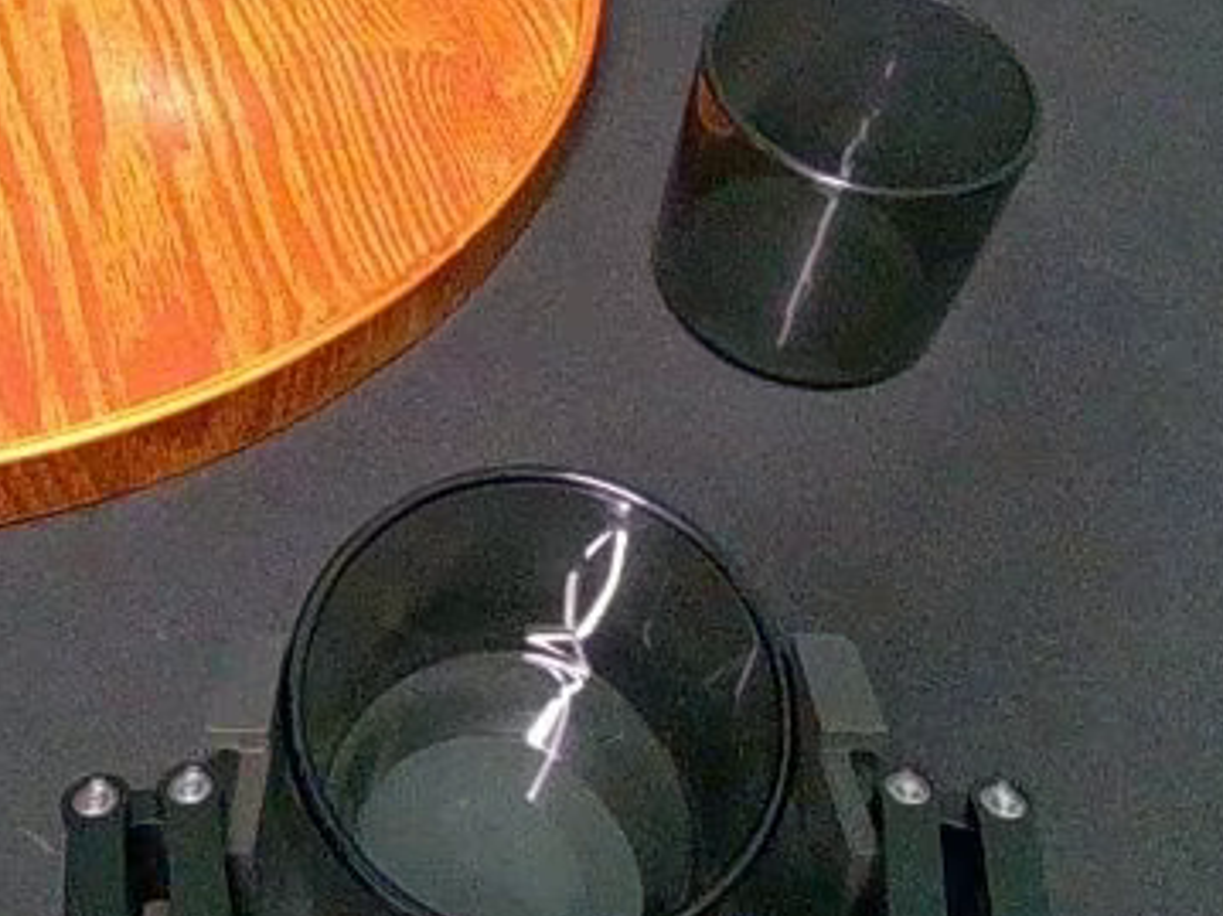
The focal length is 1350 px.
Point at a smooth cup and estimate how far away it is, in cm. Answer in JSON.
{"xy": [860, 131], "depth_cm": 29.7}
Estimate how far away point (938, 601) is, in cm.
24.5
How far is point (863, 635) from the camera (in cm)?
23.9
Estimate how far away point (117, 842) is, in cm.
14.9
